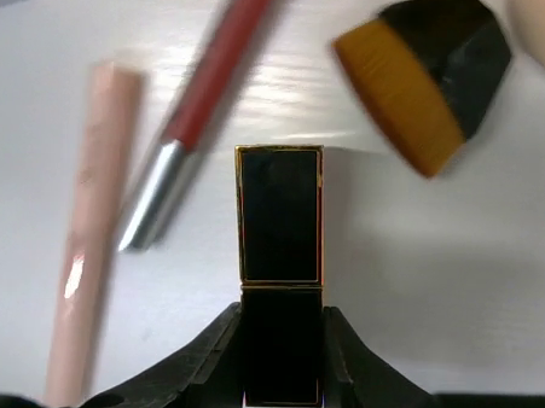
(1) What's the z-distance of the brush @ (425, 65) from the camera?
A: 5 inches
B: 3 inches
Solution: A
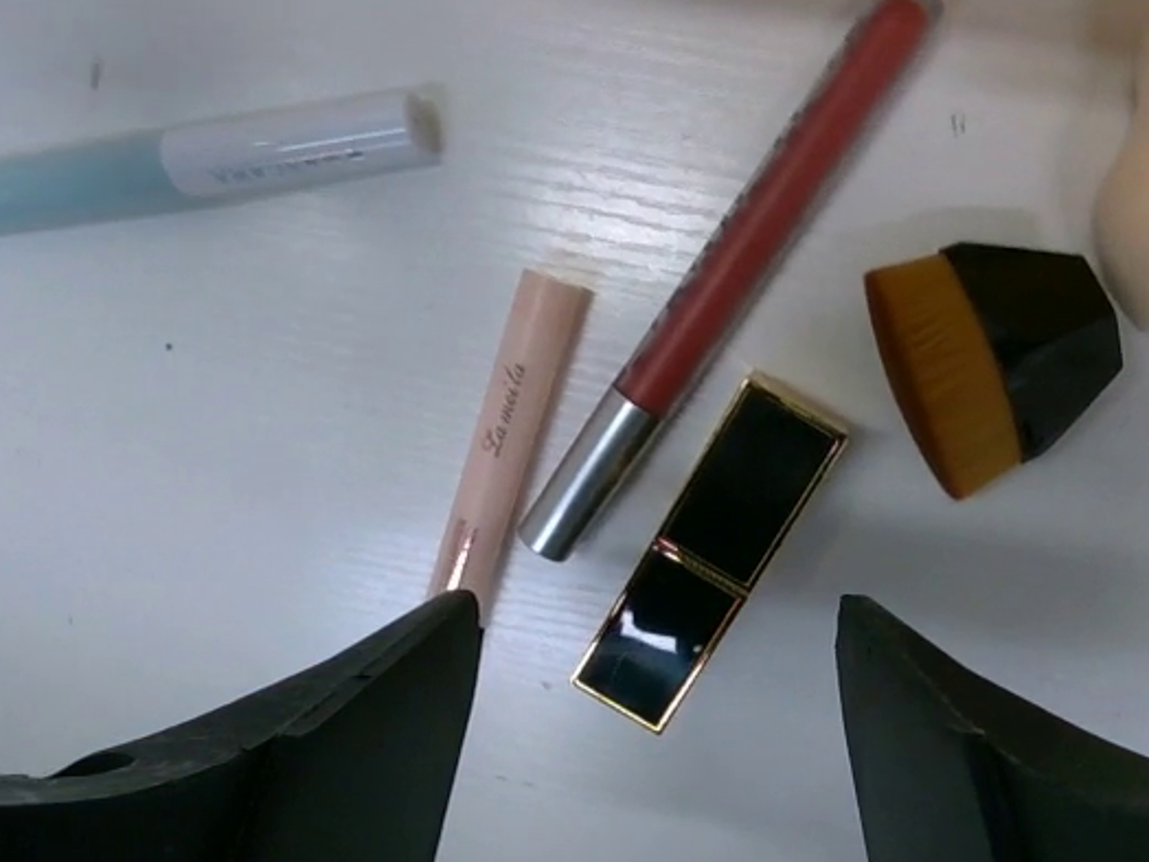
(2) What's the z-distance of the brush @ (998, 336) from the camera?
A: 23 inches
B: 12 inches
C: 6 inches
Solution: C
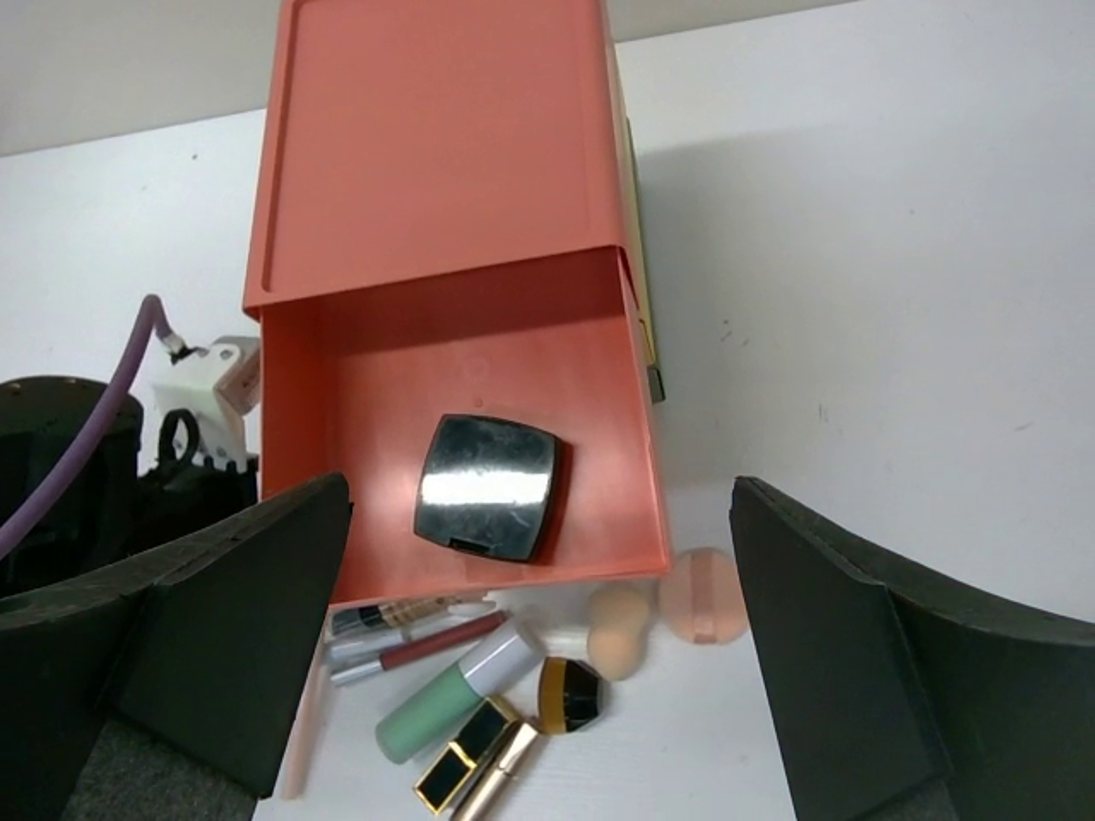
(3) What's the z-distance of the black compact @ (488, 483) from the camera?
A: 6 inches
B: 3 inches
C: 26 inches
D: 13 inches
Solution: D
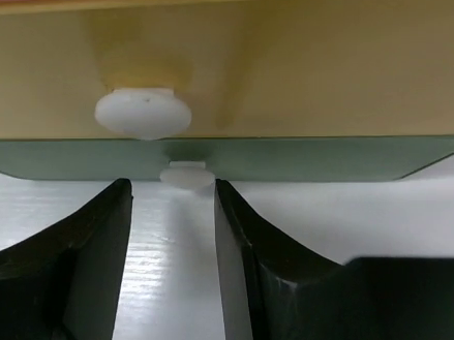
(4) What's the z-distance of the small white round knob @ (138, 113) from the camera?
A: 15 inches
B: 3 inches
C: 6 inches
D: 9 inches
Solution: B
